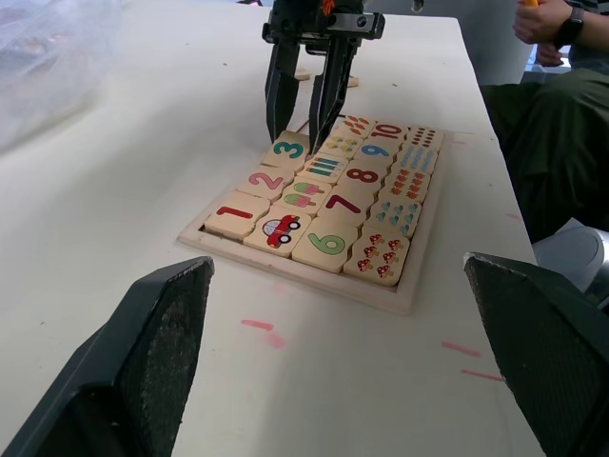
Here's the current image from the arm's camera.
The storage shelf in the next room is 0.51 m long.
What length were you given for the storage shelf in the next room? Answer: The storage shelf is 0.51 m long.
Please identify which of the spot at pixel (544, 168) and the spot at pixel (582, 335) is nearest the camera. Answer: the spot at pixel (582, 335)
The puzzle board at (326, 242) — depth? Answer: 208 mm
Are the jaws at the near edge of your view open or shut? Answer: Your near jaws are open, with a wide gap between them.
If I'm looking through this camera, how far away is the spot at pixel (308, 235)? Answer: 212 mm
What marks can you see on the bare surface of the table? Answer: Short red or pink streaks
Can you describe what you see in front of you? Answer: A wooden number puzzle sits on a white table with another dark gripper reaching down to its far side, while a person sits off to the right.
